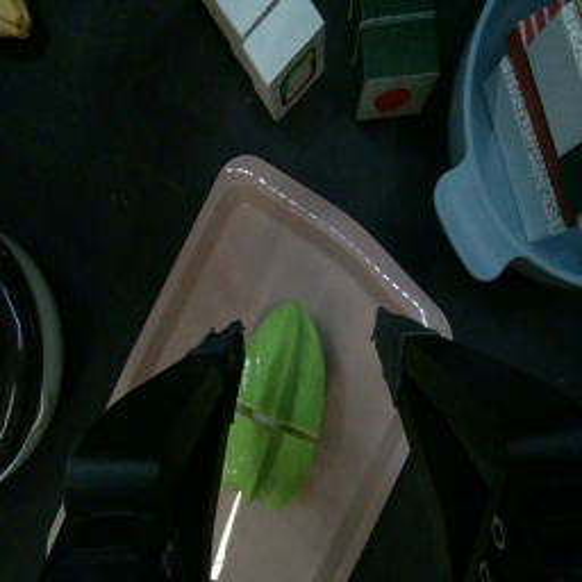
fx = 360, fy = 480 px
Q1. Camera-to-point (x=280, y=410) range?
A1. 19.0 centimeters

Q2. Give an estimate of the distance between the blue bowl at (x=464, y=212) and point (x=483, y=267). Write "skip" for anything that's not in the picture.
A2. 2.0 centimeters

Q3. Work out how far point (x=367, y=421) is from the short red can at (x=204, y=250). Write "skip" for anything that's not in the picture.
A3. skip

